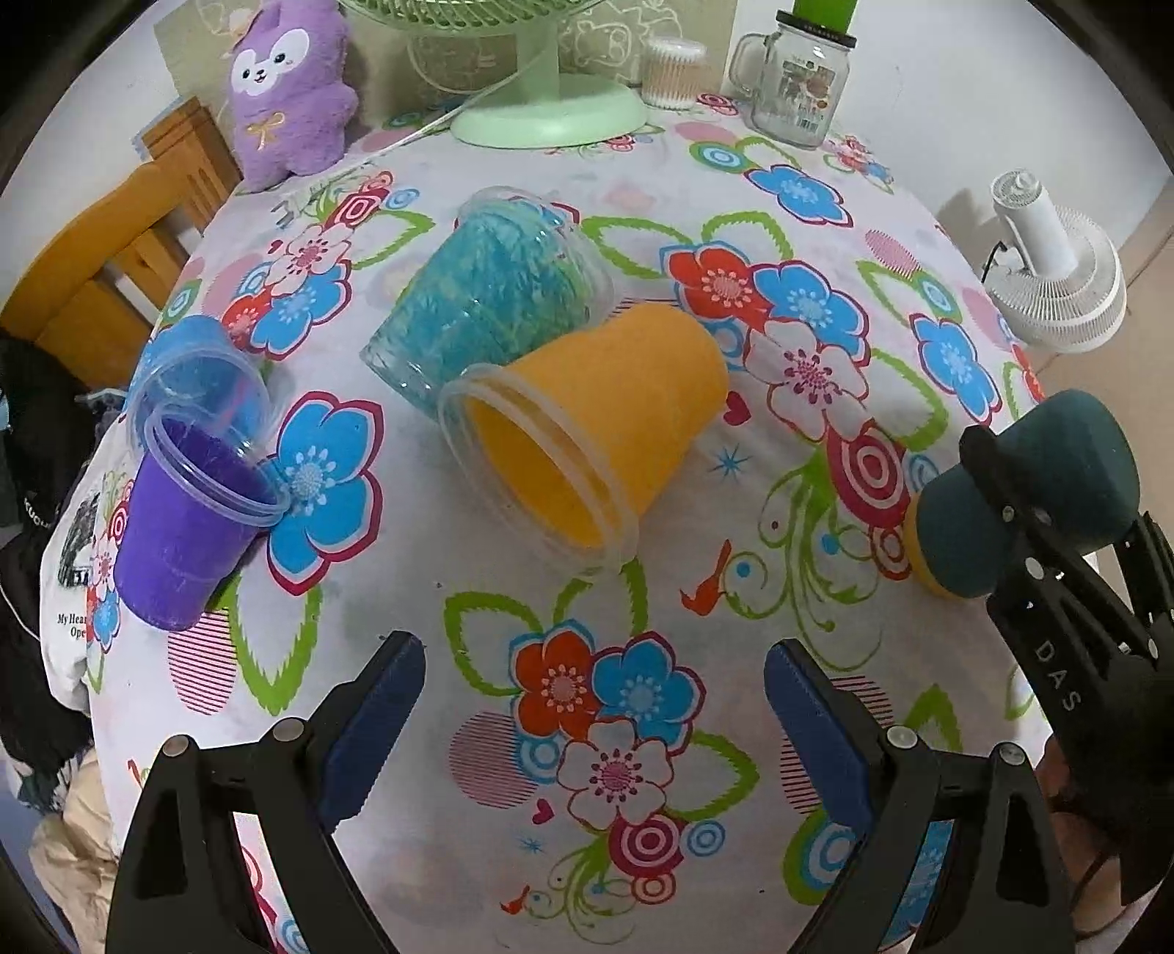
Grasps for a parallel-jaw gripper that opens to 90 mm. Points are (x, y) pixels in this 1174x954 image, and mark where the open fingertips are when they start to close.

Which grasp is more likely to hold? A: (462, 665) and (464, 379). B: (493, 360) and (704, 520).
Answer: B

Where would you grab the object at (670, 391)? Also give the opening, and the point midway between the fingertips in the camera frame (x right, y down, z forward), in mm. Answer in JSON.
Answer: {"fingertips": [[523, 343], [710, 495]], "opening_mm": 81, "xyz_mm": [6, -31, 139]}

